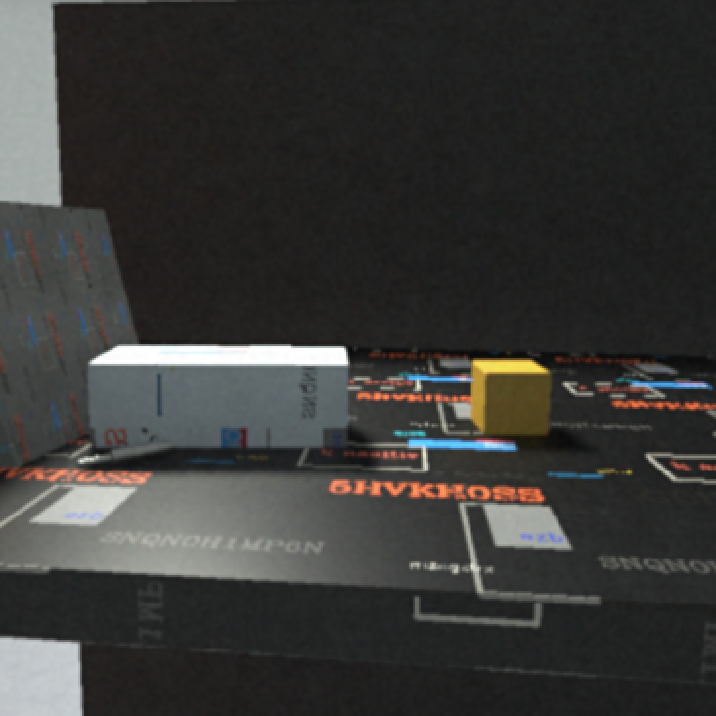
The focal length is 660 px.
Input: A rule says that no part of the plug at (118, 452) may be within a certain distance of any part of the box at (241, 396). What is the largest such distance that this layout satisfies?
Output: 0.5cm
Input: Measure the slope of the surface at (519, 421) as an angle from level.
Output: 90 deg
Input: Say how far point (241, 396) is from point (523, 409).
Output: 18.4cm
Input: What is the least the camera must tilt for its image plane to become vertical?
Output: 10 deg
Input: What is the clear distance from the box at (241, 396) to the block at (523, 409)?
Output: 9.1cm
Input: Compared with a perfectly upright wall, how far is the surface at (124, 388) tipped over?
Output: 0 deg
